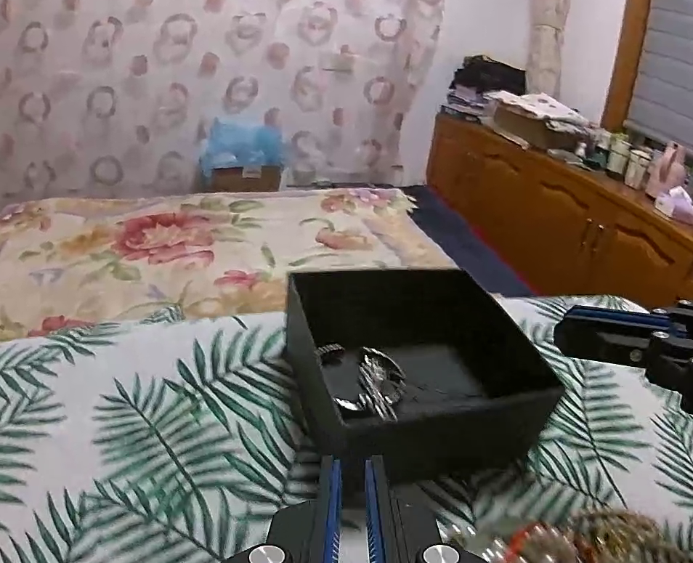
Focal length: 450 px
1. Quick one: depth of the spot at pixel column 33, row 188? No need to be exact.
5 ft.
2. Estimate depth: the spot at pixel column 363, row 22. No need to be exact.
6 ft.
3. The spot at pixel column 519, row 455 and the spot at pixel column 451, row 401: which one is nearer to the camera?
The spot at pixel column 519, row 455.
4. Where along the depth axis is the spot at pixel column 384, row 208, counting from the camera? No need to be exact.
5 ft.
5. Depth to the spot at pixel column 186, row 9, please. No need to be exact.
5 ft.
